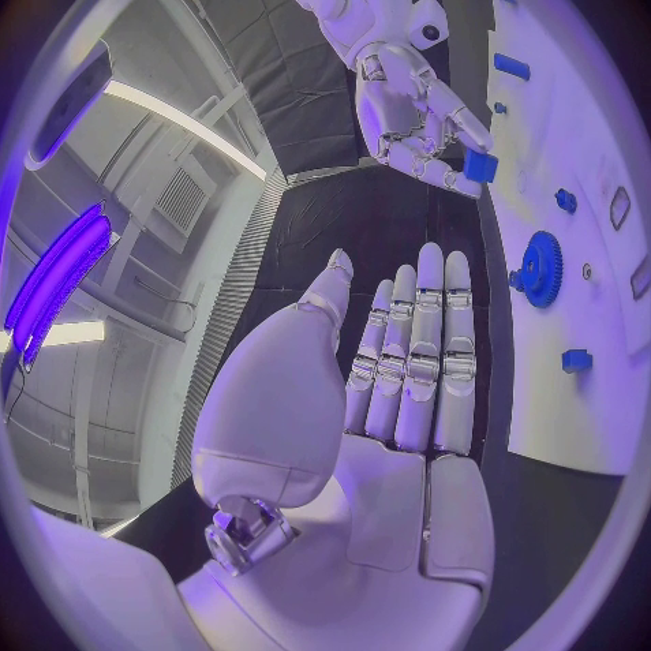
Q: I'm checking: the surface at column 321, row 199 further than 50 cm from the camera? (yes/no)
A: Yes
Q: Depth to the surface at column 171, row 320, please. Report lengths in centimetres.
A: From where the picture was taken, the surface at column 171, row 320 is about 197.6 cm away.
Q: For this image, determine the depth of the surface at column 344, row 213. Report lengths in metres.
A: In camera coordinates, the surface at column 344, row 213 has a depth of 0.998 m.
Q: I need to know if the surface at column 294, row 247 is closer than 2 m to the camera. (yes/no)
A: Yes
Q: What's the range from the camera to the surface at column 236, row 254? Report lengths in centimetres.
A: The range from the camera to the surface at column 236, row 254 is 159.3 cm.
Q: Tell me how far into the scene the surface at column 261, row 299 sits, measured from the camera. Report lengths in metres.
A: The surface at column 261, row 299 sits 1.181 m from the camera.
